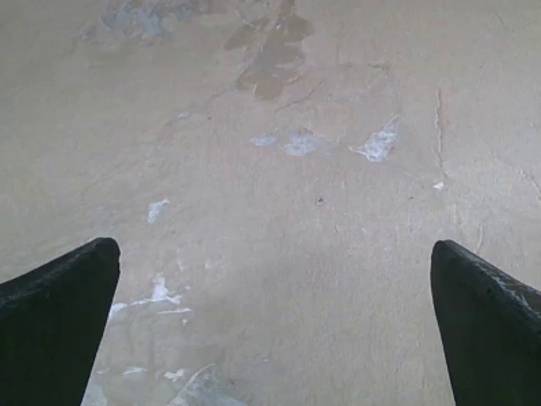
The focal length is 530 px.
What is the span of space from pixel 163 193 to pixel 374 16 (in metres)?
0.148

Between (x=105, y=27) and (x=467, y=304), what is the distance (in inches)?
9.88

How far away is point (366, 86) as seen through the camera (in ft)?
0.860

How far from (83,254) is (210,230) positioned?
0.349 ft

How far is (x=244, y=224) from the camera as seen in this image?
23.6cm

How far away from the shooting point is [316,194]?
239 mm

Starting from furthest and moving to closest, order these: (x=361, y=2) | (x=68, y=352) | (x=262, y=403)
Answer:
(x=361, y=2), (x=262, y=403), (x=68, y=352)

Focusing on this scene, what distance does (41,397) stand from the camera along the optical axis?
11.1 cm

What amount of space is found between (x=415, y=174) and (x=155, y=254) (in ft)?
0.400

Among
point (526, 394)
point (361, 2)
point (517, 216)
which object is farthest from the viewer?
point (361, 2)

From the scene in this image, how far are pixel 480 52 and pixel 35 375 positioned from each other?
0.249m

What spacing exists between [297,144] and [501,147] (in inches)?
3.80

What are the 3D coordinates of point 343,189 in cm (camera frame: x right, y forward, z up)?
(3.3, 23.9, 0.6)

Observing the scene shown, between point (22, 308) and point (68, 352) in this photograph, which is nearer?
point (22, 308)

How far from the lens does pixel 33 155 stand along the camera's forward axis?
0.851 feet

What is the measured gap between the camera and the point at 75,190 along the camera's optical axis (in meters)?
0.250

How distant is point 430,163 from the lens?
0.241 metres

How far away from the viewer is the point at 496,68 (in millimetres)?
261

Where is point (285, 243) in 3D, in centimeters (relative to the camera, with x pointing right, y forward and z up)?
(0.7, 23.1, -1.7)

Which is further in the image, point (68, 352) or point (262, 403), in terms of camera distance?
point (262, 403)

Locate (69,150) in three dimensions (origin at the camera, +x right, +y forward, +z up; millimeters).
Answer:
(-97, 259, 26)

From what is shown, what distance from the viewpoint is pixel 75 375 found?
12.7 centimetres

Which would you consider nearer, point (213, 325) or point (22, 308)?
point (22, 308)
